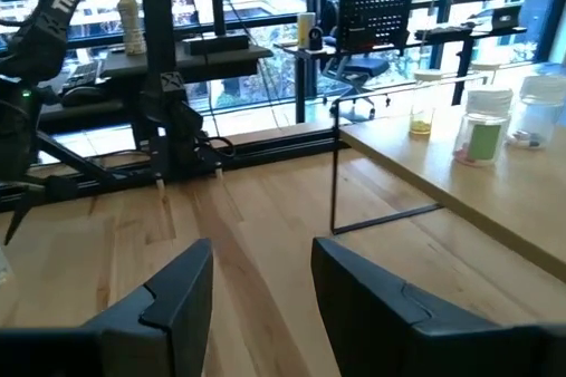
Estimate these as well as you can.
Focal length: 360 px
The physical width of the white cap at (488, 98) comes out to 2.2 cm.
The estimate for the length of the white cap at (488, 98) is 3.2 cm.
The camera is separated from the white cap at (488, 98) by 28.3 cm.
